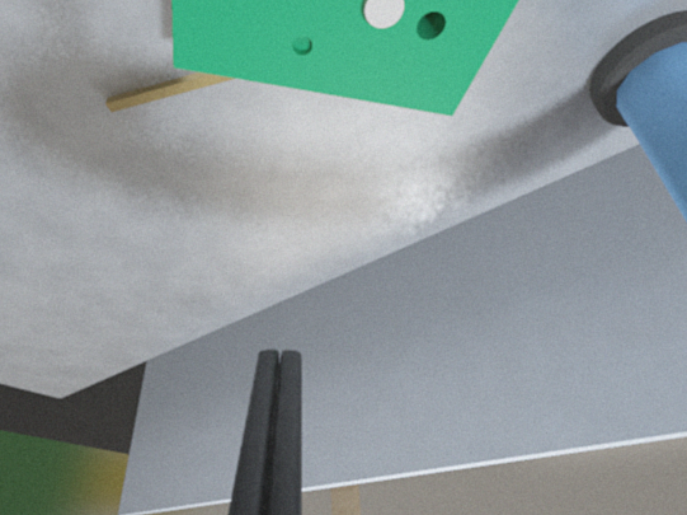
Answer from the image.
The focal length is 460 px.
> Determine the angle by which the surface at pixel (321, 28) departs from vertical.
90°.
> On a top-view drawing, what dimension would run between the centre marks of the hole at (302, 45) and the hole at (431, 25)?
74 millimeters.
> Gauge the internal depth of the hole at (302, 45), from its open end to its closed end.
6 millimeters.
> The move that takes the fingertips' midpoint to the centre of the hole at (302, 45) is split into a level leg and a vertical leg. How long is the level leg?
28 millimeters.
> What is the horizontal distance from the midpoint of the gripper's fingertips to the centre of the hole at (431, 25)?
83 millimeters.
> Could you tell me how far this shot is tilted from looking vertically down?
55°.
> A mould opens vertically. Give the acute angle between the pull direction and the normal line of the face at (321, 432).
90°.
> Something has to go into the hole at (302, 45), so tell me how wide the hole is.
12 millimeters.
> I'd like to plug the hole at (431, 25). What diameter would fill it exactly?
16 millimeters.
